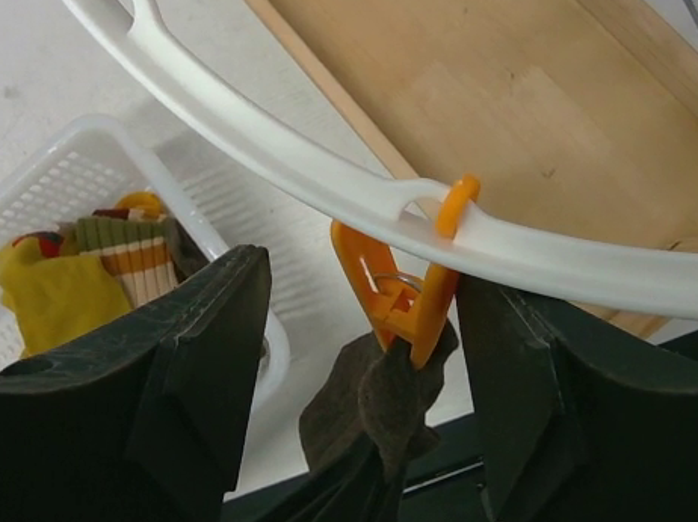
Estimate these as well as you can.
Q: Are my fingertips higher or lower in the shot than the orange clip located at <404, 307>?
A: Higher
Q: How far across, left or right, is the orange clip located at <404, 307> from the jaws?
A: Right: 13 millimetres
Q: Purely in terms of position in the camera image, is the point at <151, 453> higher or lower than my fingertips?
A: Lower
